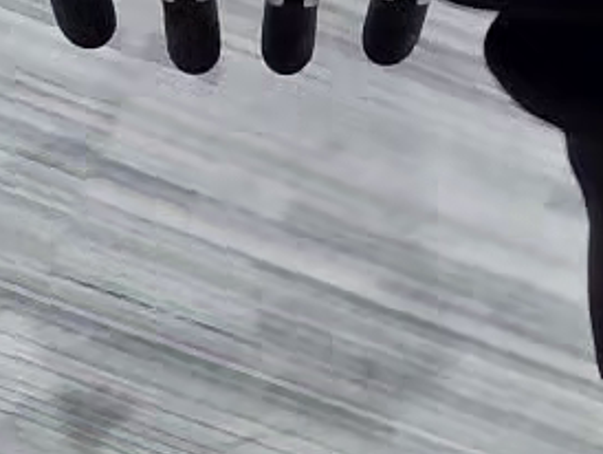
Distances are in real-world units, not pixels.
- Point x=555, y=342 is how far from point x=485, y=157? A rough figure will do. Tell me briefly.
- approx 7 inches
- distance camera point x=555, y=342
A rough figure will do. Tell me briefly.
- About 23 inches.
- What is the depth value of point x=463, y=80? A rough figure will do. Tell me briefly.
- Estimated at 24 inches.
- how far away is point x=485, y=157 from the camera in this shot
A rough figure will do. Tell me briefly.
- About 24 inches.
- Distance of point x=318, y=347 from the lens? A rough figure will do. Answer in a sentence.
- It's roughly 22 inches from the lens.
- What's the camera's distance to point x=128, y=36? A rough figure will do. Answer in a sentence.
- The camera is 22 inches from point x=128, y=36.
- So how far is point x=542, y=261 from point x=128, y=36? A rough figure will do. Tell me briefly.
- About 16 inches apart.
- Point x=379, y=433 — depth? A rough figure will do. Answer in a sentence.
- The camera is 22 inches from point x=379, y=433.
